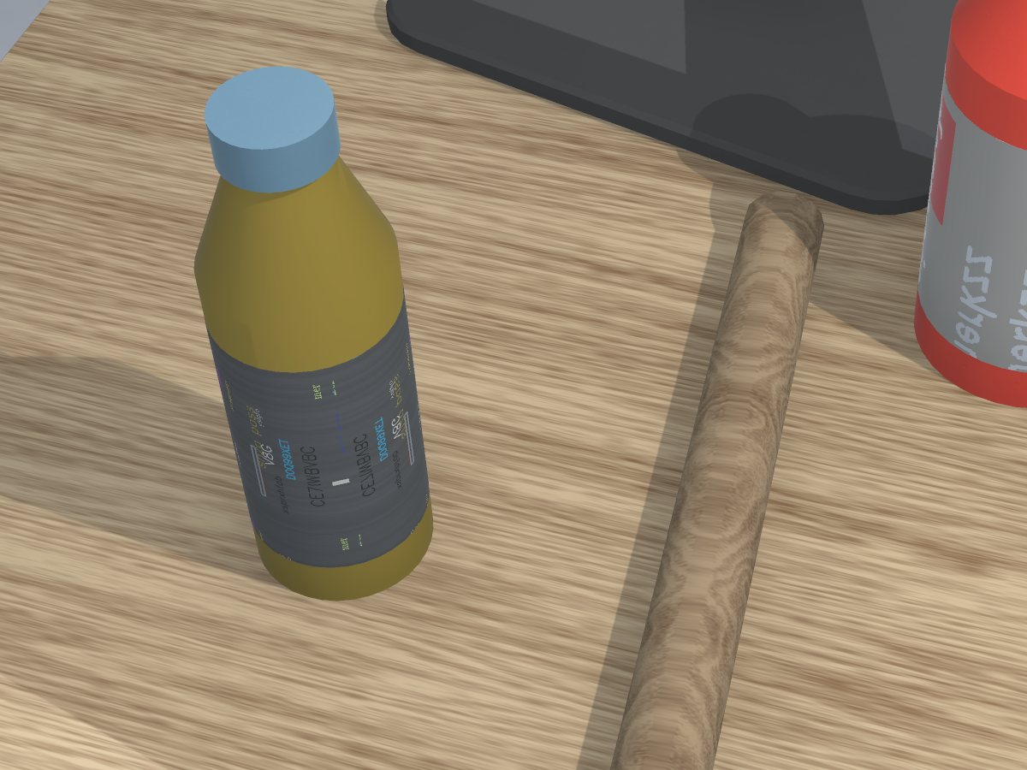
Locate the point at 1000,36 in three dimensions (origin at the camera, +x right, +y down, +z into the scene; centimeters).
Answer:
(12.6, -9.0, 52.9)

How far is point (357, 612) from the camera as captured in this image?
0.56 meters

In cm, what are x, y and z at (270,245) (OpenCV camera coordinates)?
(-5.7, -3.3, 48.1)

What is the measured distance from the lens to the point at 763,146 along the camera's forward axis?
67.4 centimetres

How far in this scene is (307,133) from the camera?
18.32 inches

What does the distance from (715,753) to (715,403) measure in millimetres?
110

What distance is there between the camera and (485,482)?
59.4cm

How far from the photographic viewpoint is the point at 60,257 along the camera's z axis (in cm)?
67.0

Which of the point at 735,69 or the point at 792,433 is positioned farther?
the point at 735,69

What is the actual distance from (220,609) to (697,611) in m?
0.14

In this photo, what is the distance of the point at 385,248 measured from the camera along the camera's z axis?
0.50 m

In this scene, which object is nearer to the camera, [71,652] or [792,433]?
[71,652]

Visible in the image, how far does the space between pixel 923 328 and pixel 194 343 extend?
22.4cm

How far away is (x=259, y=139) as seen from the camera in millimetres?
465

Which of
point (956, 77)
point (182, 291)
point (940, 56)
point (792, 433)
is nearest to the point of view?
point (956, 77)

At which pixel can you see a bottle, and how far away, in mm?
(311,343), 494 mm

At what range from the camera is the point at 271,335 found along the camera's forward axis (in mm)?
492

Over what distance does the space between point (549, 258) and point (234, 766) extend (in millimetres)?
205
